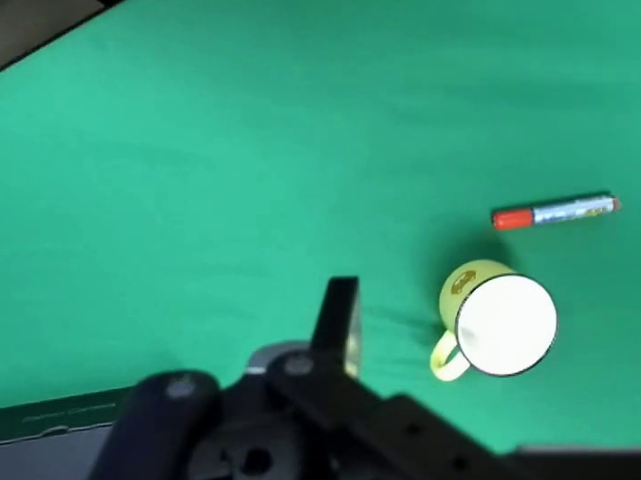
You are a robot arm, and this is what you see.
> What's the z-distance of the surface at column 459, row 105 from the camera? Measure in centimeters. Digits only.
60.9
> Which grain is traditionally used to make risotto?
Rice
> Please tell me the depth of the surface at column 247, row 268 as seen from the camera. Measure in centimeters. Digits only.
63.4
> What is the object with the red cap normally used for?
Writing or drawing
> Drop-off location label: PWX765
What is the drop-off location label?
The drop-off location label is PWX765.
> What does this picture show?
A robot gripper is over a green surface with a yellow mug and a red-capped marker on it.
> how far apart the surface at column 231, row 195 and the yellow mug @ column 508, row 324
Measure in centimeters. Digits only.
27.4
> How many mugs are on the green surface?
One
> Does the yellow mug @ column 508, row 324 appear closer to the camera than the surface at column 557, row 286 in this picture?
yes
